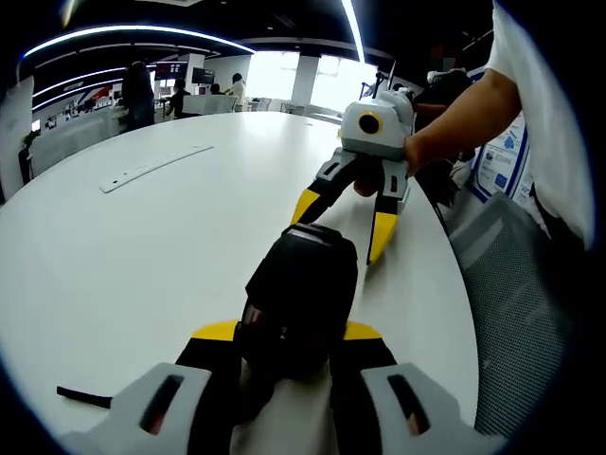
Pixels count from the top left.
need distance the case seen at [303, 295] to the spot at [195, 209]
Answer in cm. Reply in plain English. The distance is about 20.7 cm.
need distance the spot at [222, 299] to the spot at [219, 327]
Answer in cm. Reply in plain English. The distance is about 5.5 cm.
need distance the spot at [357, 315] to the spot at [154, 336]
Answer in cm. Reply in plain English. The distance is about 16.3 cm.
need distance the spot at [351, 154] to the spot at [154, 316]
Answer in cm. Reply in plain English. The distance is about 26.4 cm.
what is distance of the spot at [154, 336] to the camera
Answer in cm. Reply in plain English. About 10.0 cm.
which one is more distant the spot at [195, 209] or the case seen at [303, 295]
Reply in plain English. The spot at [195, 209] is more distant.
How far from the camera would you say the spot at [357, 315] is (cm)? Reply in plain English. About 15.4 cm from the camera.
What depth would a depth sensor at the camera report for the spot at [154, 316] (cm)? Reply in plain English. Roughly 11.3 cm.
